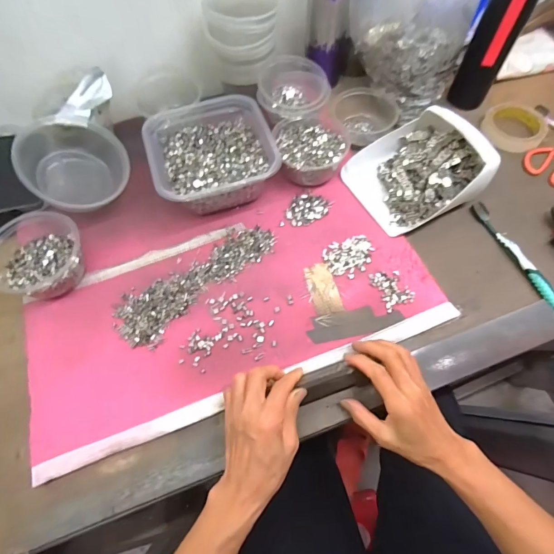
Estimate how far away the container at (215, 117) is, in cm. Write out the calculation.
Opposite edges: (150, 172), (273, 138)
True size ~ 19.0 cm
Size in pixels = sqrt((273 - 150)**2 + (172 - 138)**2) = 128 px
Focal length ~ 360 px
Depth = focal length * true size / size in pixels = 360 * 19.0 / 128 = 53.4 cm
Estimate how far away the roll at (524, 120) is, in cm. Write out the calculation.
Opposite edges: (480, 128), (548, 128)
True size ~ 11.7 cm
Size in pixels = 548 - 480 = 68 px
Depth = focal length * true size / size in pixels = 360 * 11.7 / 68 = 61.9 cm
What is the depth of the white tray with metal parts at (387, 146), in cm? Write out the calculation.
Opposite edges: (364, 208), (483, 134)
True size ~ 20.4 cm
Size in pixels = sqrt((483 - 364)**2 + (208 - 134)**2) = 140 px
Depth = focal length * true size / size in pixels = 360 * 20.4 / 140 = 52.5 cm
